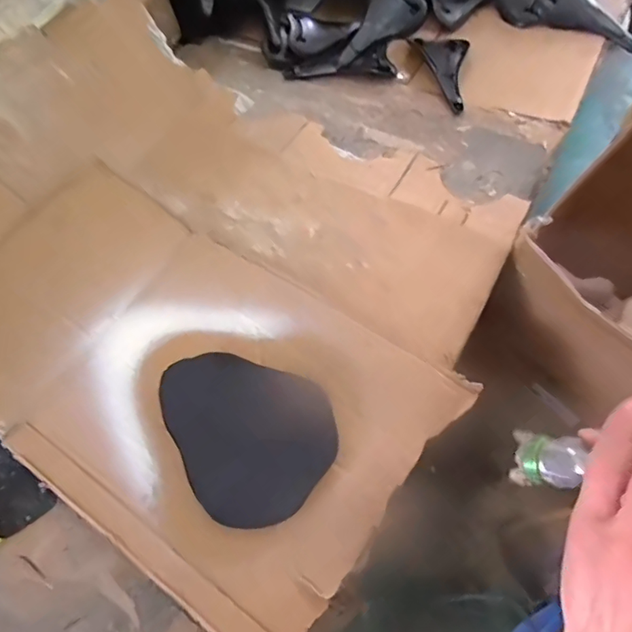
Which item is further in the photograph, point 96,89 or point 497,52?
point 497,52

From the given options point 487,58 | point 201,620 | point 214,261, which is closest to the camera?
point 201,620

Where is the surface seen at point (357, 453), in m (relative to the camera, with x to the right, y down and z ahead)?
(0.061, 0.201, 0.695)

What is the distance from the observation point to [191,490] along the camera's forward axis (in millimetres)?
684

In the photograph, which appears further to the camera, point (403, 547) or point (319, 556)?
point (403, 547)

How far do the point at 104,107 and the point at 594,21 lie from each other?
112.6cm

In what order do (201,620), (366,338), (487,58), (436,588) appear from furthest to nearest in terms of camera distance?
(436,588) > (487,58) > (366,338) > (201,620)

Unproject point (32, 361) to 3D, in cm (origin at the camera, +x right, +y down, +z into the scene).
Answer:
(-44.5, 7.1, 75.1)

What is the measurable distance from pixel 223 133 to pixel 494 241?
606 millimetres

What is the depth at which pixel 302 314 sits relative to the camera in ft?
2.614

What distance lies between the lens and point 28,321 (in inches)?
30.00

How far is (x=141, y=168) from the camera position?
947mm

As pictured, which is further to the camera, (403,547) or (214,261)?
(403,547)

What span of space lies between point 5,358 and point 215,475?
381 mm

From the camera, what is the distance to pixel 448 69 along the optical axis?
1.113m

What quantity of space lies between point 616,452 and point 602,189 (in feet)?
3.809

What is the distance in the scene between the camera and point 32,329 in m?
0.762

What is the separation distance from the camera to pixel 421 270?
806 mm

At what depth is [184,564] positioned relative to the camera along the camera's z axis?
0.653 metres

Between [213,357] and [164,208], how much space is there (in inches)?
12.45

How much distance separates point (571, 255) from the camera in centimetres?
139.6

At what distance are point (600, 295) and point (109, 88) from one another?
141.9 centimetres

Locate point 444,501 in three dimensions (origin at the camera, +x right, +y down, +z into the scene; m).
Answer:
(0.358, 0.515, 1.327)
